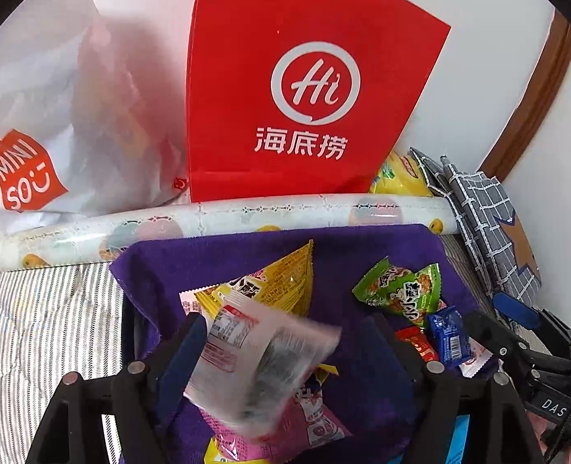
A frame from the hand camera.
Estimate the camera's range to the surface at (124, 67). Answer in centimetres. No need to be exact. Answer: ~17 cm
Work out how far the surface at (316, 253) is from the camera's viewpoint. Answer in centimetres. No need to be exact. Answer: ~25 cm
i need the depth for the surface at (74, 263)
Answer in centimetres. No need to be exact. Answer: ~18 cm
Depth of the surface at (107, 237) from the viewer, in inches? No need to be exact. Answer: ~7 in
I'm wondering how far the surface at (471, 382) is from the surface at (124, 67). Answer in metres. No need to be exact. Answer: ~0.32 m
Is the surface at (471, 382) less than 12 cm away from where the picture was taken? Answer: yes
